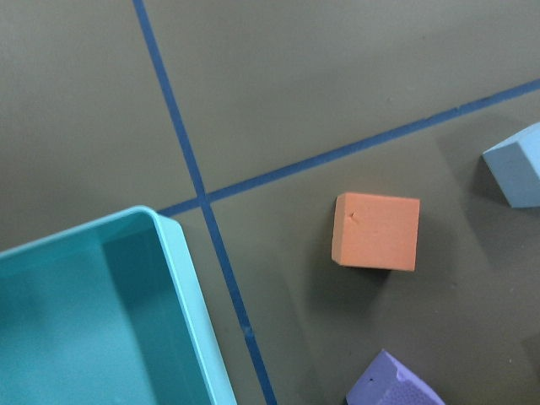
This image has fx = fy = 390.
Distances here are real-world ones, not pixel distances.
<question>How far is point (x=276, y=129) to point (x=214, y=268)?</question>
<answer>approx 15.2 centimetres</answer>
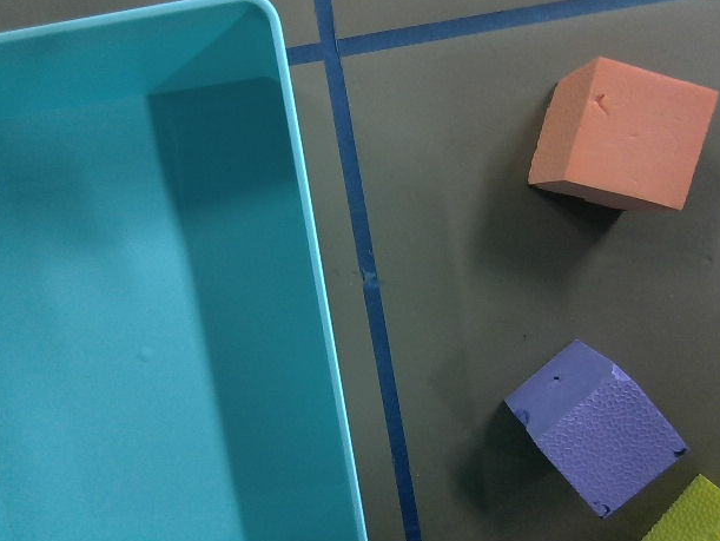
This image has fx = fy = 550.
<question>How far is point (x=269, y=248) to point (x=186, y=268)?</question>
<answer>approx 5.1 centimetres</answer>
